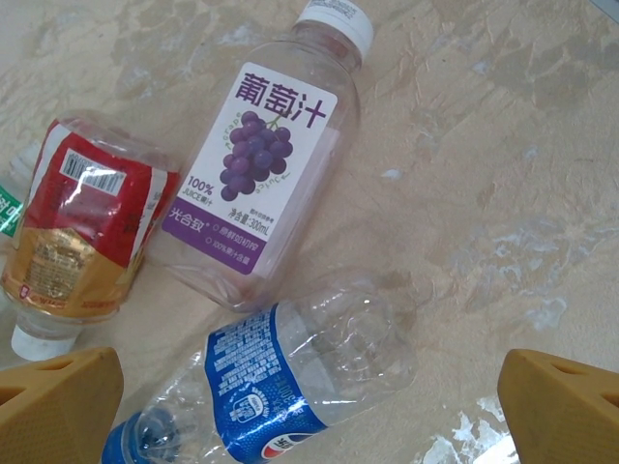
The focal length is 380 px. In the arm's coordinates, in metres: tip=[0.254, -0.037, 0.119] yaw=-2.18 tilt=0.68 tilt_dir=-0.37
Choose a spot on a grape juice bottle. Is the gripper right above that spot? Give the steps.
Grape juice bottle: pixel (235, 221)
Where the gripper would land: (340, 341)
Error right in the image ~ -0.047 m
Error up in the image ~ 0.052 m
Image right, in the arm's axes = (cos(yaw), sin(yaw)) = (cos(-2.18), sin(-2.18)) = (-0.572, -0.820)
Image up, in the arm's axes = (-sin(yaw), cos(yaw)) = (0.820, -0.572)
Move = error right * image right + error up * image up = -0.047 * (-0.572, -0.820) + 0.052 * (0.820, -0.572) = (0.070, 0.009) m
Target = tip + move = (0.254, -0.037) + (0.070, 0.009) = (0.324, -0.028) m
Distance to move = sqrt(0.070**2 + 0.009**2) = 0.071 m
Lined up (within 0.02 m)? 0.071 >= 0.02, so no
